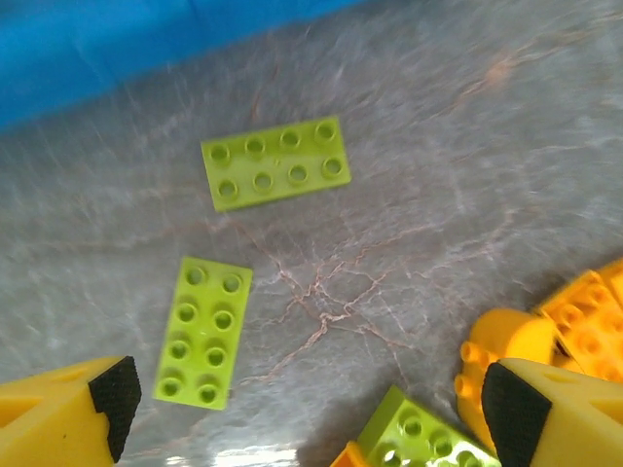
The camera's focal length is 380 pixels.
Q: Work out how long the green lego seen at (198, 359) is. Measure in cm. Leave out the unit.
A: 6.3
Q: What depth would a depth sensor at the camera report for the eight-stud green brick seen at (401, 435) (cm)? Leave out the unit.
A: 16.3
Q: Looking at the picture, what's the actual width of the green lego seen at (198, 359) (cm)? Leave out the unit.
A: 3.2
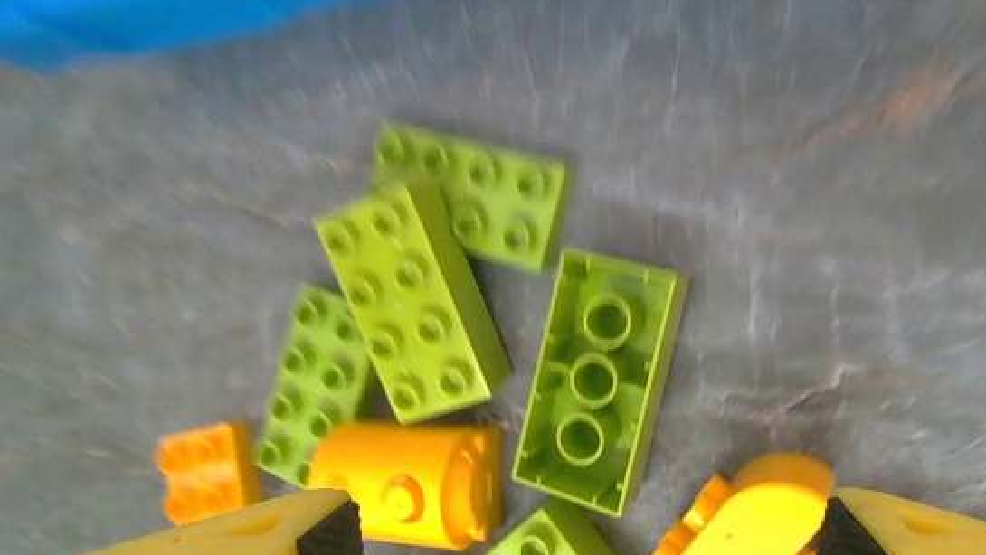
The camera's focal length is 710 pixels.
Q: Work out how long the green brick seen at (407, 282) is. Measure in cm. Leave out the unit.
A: 6.4
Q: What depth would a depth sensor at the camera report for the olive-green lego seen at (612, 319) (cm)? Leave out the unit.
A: 18.8
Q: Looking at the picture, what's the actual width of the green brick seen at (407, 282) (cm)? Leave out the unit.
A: 3.5
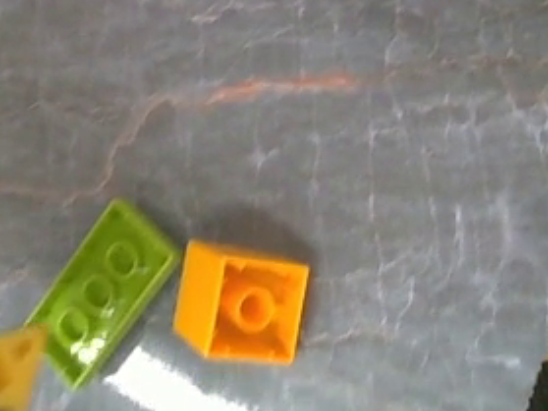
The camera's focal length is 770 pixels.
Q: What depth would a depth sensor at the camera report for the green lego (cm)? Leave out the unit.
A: 27.8
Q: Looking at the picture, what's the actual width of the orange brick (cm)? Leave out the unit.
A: 4.0
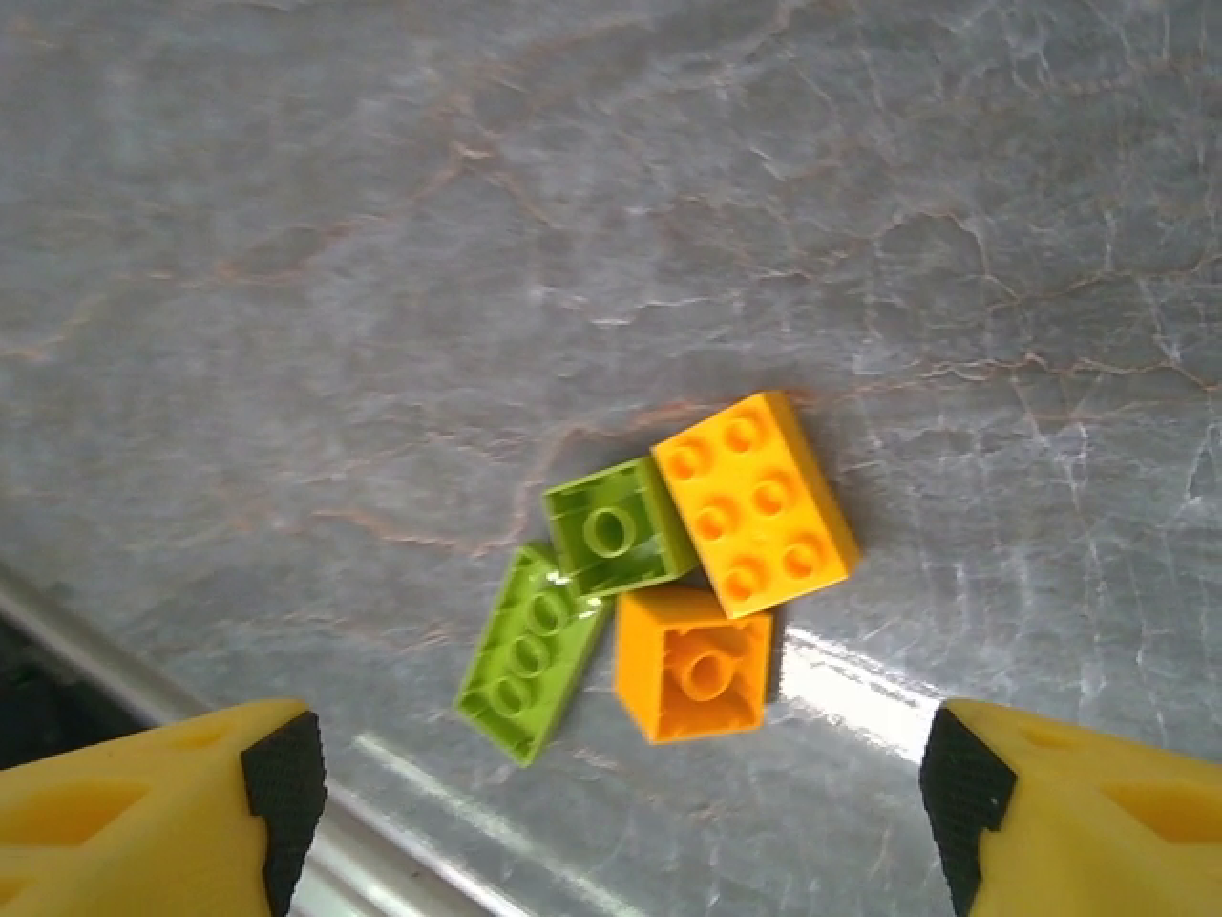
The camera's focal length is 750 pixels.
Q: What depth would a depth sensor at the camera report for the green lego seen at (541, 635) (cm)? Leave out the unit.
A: 22.7
